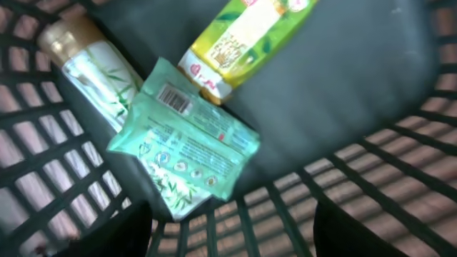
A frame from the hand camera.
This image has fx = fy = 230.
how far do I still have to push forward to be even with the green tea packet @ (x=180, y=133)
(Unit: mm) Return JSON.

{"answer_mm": 110}

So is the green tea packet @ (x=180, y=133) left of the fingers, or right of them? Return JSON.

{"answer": "left"}

